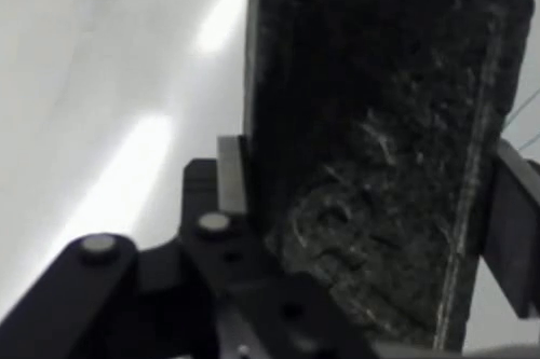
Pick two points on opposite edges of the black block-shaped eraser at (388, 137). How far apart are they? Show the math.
Actual size ≈ 4.9 cm
Edges: (243, 117), (494, 153)
Size in the image = √((494 − 243)² + (153 − 117)²) = 254 px
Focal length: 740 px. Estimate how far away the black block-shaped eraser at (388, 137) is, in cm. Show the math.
Distance = focal length × actual size / size in the image = 740 × 4.9 / 254 = 14.3 cm
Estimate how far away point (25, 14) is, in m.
0.351
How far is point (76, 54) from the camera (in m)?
0.354
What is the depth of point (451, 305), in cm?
15.6
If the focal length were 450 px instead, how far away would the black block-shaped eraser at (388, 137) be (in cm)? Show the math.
Distance = focal length × actual size / size in the image = 450 × 4.9 / 254 = 8.7 cm
